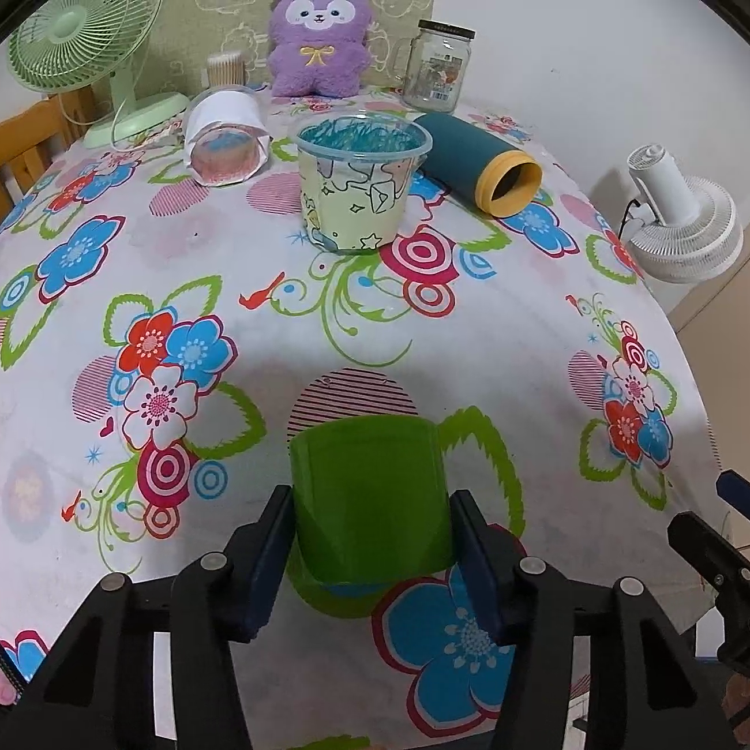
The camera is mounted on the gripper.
[INFO] width across the green cup at pixel (367, 477): 45 millimetres
